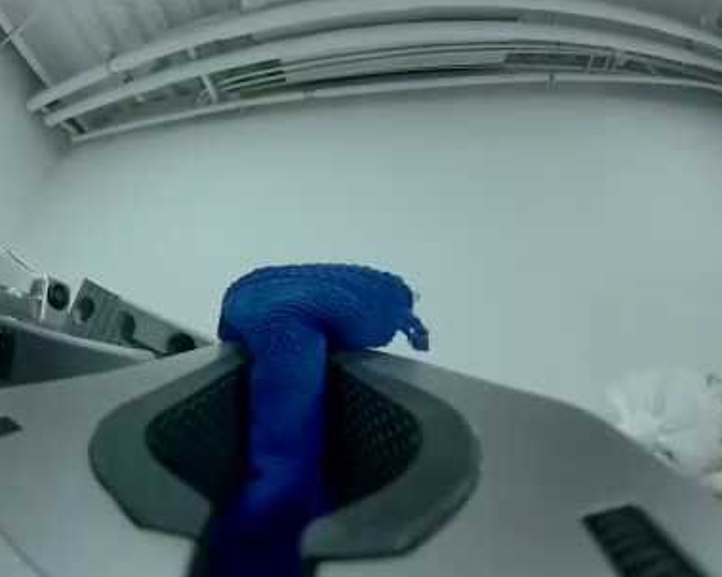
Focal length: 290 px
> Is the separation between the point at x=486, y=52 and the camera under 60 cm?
No
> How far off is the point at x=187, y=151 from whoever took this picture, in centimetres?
Approx. 127.1 cm
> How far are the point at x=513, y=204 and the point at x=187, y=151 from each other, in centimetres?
Approx. 164.3 cm
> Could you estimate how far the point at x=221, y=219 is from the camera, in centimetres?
Approx. 112.0 cm
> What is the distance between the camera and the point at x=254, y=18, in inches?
Approx. 33.1 in
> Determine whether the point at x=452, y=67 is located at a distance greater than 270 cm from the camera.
No
